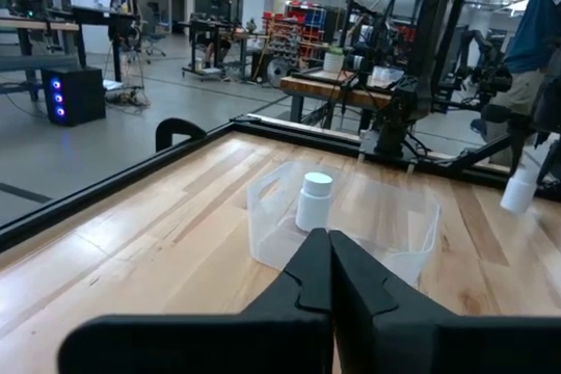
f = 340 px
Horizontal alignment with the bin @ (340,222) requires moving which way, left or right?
right
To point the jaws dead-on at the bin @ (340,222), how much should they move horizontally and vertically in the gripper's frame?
0.047 m to the right, 0.158 m down
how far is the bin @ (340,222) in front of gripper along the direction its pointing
0.350 m
